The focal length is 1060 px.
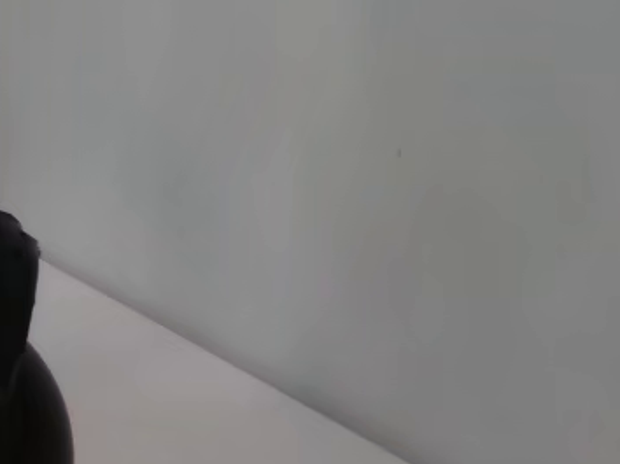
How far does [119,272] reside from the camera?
700 mm

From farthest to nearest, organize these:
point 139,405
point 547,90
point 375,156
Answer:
point 139,405, point 375,156, point 547,90

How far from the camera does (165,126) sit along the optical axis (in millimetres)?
619

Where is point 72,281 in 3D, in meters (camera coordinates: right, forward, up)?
(-0.165, 0.750, -0.034)

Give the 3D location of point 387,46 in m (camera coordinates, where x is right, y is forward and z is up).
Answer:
(0.035, 0.475, 0.084)

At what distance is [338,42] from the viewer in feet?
1.629

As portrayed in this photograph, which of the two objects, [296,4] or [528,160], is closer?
[528,160]

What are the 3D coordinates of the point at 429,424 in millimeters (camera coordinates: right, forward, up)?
(58, 518, -93)

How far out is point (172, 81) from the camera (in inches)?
23.73

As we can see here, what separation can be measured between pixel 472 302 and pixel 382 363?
0.243ft

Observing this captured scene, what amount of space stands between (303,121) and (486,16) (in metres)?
0.128

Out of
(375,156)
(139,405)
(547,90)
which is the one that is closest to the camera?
(547,90)

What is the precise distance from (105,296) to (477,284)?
0.328 metres

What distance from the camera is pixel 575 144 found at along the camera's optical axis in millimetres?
416

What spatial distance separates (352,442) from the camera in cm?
54.8

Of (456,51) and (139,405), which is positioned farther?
(139,405)

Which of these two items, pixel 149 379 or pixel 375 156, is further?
pixel 149 379

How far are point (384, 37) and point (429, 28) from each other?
0.092 ft

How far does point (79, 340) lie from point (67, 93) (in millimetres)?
159

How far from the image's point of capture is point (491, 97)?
44.0 cm

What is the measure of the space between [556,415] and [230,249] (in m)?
0.219

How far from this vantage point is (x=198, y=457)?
1.763 ft

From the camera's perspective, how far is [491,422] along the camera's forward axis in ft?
1.603
